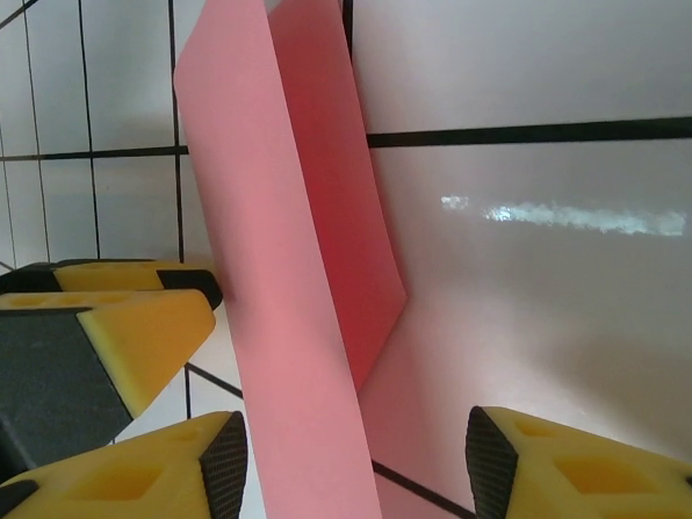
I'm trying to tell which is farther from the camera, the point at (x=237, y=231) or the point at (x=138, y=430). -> point at (x=138, y=430)
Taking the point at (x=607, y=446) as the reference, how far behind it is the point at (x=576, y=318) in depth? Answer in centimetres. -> 2.8
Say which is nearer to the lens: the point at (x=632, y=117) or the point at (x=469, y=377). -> point at (x=632, y=117)
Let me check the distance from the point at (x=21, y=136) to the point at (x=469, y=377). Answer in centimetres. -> 39.1
